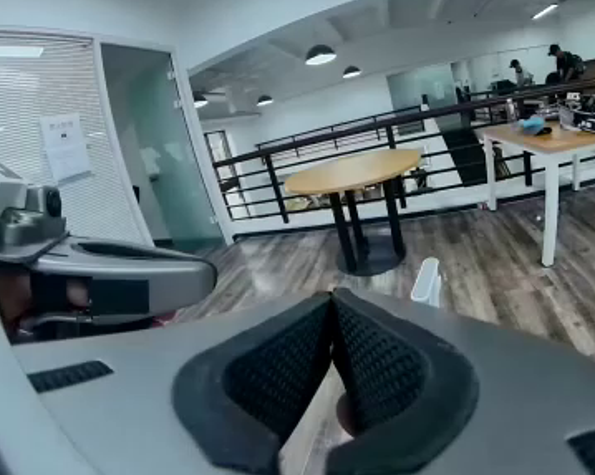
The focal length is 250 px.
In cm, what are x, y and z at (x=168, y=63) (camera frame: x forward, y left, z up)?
(218.0, 149.2, 177.7)

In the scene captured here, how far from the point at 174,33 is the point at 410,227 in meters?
3.348

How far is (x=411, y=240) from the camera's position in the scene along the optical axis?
1922 millimetres

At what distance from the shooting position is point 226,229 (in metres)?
2.981

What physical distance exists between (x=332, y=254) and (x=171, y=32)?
3.063 m

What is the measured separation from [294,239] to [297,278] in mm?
712

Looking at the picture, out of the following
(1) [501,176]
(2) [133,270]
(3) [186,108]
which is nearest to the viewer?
(2) [133,270]

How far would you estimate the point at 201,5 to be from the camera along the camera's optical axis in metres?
1.914

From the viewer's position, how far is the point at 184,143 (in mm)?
2570

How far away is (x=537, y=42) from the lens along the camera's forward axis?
9.689 feet

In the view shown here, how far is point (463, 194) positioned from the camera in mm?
2093

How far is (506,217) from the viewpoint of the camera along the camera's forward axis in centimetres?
163.9

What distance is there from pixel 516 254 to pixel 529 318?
559 mm

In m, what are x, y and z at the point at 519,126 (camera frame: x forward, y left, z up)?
(1.181, -1.504, 0.667)

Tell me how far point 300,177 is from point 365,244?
818 mm

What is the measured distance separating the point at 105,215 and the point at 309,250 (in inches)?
68.20

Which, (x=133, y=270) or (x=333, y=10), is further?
(x=333, y=10)

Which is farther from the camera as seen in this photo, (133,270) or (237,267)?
(237,267)

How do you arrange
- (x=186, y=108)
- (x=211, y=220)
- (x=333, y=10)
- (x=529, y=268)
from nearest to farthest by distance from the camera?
(x=529, y=268) < (x=333, y=10) < (x=186, y=108) < (x=211, y=220)

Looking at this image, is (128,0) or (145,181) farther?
(145,181)

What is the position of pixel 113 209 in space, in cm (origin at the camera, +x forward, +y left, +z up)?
(185.9, 149.8, 15.0)

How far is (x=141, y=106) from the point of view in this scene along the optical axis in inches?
100.18

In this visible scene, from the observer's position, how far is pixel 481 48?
3.641 metres
